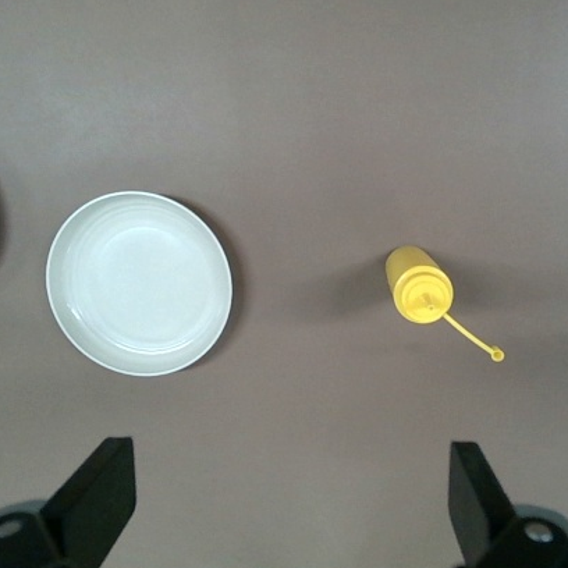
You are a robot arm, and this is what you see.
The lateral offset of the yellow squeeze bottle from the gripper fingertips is 83 mm right.
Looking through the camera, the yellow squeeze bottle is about 429 mm away.
